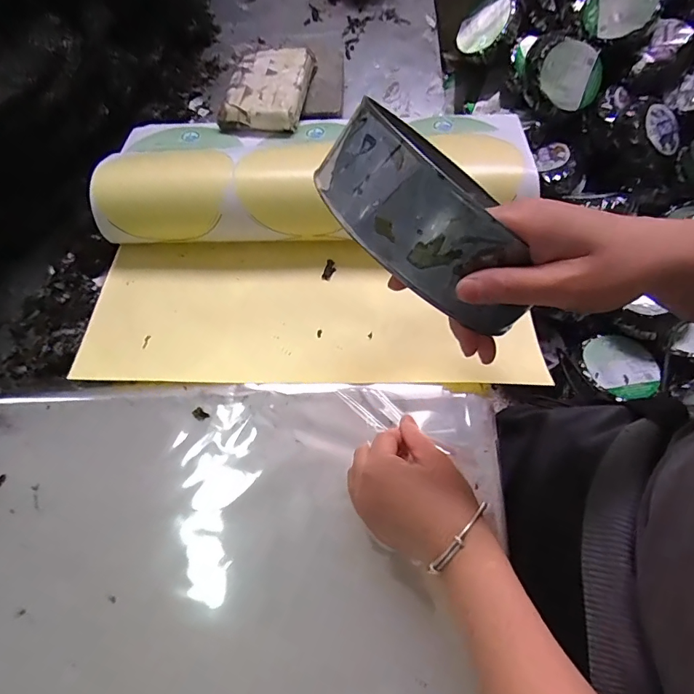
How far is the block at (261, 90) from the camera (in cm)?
59.9
